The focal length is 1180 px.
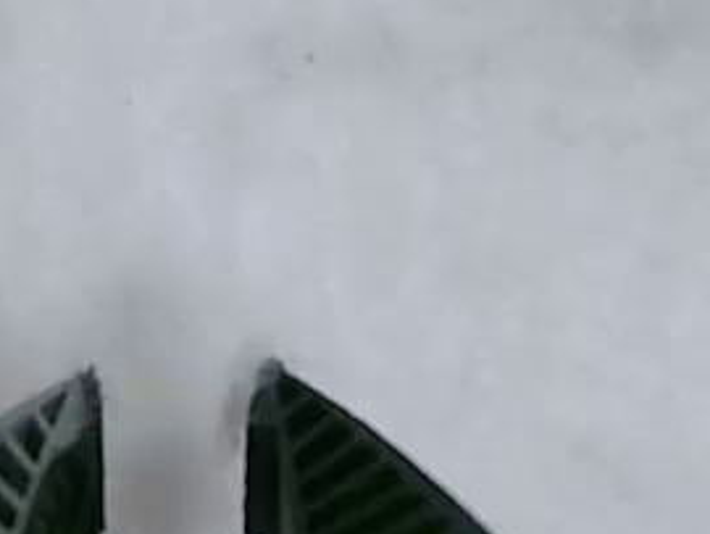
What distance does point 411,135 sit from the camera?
0.14 metres

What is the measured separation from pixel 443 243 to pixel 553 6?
30 mm

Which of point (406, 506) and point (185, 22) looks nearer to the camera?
point (406, 506)

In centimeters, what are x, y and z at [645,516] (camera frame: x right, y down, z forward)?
(3.1, 2.7, 13.7)

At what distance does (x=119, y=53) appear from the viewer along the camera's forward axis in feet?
0.46

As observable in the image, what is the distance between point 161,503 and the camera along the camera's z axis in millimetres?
137

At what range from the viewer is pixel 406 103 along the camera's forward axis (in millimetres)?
140

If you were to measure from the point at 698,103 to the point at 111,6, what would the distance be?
0.07m

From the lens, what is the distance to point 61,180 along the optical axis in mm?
140

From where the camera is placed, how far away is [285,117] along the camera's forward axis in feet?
0.46

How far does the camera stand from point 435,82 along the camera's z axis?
140 millimetres

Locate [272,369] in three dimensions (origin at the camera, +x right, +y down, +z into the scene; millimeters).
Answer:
(-9, 12, 134)

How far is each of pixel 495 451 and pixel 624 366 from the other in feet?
0.06

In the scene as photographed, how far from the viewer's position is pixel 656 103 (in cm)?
14.0

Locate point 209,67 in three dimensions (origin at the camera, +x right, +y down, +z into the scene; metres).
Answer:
(-0.017, -0.024, 0.141)

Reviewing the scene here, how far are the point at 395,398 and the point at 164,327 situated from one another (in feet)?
0.09

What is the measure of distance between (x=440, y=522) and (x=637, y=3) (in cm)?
6.9

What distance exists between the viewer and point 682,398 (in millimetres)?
138

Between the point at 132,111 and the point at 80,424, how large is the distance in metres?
0.04
